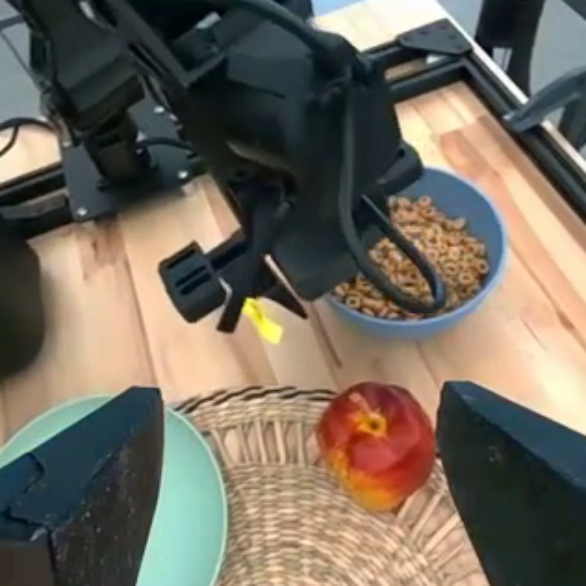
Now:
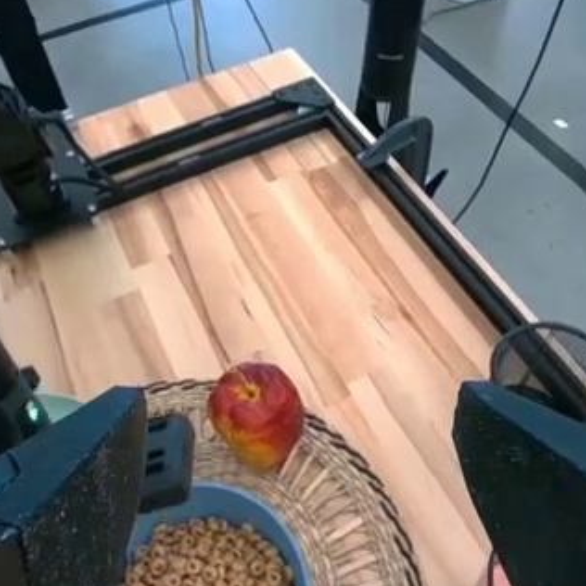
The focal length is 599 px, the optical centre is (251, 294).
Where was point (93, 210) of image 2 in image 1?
[184, 177]
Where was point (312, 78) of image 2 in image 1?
[446, 20]
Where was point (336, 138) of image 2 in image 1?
[474, 93]
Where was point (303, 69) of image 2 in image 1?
[433, 8]
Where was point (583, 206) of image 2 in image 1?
out of view
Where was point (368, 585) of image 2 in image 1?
out of view
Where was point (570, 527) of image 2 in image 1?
on the gripper
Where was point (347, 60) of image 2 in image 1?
[460, 0]
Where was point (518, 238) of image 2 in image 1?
out of view
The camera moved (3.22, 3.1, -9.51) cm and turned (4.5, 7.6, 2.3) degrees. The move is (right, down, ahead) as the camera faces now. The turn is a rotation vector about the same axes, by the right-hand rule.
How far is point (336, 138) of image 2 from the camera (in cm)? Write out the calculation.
In image 1: (474, 93)
Lens distortion: small
Corrected for the turn = (474, 93) rotated by (-4.5, -7.6, -2.3) degrees = (377, 144)
Parallax in x = 377 - 336 = 41 px
Pixels from centre = 377 - 251 = 126 px
Depth = (focal length * move right - pixels from centre * move ahead) / parallax = (599 * 3.22 - 126 * (-9.51)) / 41 = (1928.78 - (-1198.26)) / 41 = 3127.04 / 41 = 76.3 cm
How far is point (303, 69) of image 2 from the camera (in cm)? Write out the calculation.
In image 1: (433, 8)
Lens distortion: small
Corrected for the turn = (433, 8) rotated by (-4.5, -7.6, -2.3) degrees = (335, 66)
Parallax in x = 335 - 303 = 32 px
Pixels from centre = 335 - 251 = 84 px
Depth = (focal length * move right - pixels from centre * move ahead) / parallax = (599 * 3.22 - 84 * (-9.51)) / 32 = (1928.78 - (-798.84)) / 32 = 2727.62 / 32 = 85.2 cm
